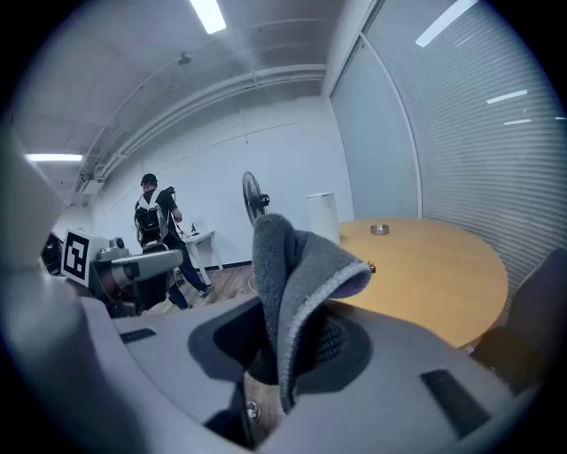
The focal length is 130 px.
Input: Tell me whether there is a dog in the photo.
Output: No, there isn't a dog.
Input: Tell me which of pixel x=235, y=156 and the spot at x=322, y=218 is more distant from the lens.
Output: pixel x=235, y=156
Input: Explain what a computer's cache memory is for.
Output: It keeps frequently used data close to the processor so that it can be reached quickly.
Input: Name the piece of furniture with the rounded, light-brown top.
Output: A wooden table
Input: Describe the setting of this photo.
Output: It is an indoor room with white walls, ceiling lights and glass panels with blinds along one side.
